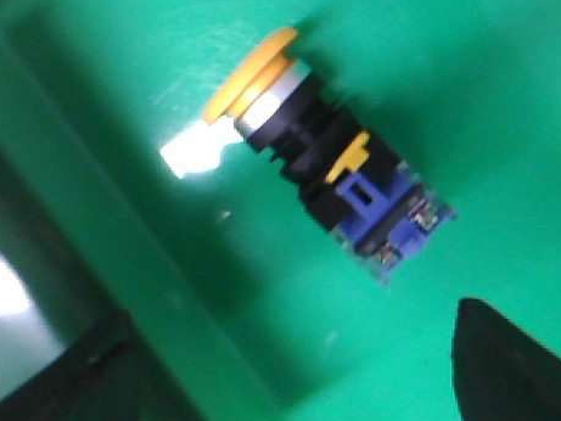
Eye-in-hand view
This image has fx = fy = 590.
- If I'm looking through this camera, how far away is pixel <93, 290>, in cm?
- Around 15.7 centimeters.
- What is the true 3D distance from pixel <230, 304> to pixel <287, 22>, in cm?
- Around 9.0 centimeters.
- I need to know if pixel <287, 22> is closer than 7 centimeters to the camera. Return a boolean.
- False
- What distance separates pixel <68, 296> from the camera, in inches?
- Around 5.9 inches.
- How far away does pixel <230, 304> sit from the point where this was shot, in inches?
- Around 7.6 inches.
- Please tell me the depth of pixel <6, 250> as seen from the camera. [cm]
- Around 14.4 centimeters.
